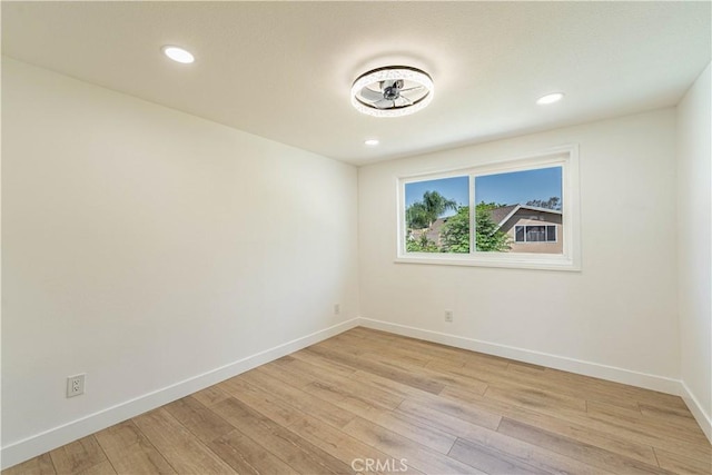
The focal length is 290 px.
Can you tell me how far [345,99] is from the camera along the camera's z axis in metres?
2.15

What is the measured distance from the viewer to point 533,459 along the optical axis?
1646 millimetres

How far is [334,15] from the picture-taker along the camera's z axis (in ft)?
4.33

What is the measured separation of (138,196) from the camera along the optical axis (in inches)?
83.5

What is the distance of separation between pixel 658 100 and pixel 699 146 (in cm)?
51

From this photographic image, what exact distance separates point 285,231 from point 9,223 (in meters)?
1.94

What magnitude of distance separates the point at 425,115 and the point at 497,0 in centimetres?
119

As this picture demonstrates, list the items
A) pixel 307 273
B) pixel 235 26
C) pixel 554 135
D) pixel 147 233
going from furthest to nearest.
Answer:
1. pixel 307 273
2. pixel 554 135
3. pixel 147 233
4. pixel 235 26

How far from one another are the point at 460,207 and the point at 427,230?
497 millimetres

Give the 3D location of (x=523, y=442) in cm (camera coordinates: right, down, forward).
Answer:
(102, 125, 179)

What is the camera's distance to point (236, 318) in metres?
2.71

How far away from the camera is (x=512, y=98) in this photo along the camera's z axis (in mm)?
2137

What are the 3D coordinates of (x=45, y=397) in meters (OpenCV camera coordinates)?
(-1.85, 0.96, 1.75)

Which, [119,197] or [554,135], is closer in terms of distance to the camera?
[119,197]

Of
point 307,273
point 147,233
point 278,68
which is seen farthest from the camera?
point 307,273

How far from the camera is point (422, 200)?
3801 mm

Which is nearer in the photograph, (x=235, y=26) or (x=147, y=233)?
(x=235, y=26)

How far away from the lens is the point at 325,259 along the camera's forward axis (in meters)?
3.67

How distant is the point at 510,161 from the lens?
3.04m

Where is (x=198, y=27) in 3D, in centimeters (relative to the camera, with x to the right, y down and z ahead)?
(-75, -100, 139)

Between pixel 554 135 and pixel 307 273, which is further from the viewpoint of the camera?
pixel 307 273

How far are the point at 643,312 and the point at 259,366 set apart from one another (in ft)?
11.1

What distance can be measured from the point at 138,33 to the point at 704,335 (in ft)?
12.0
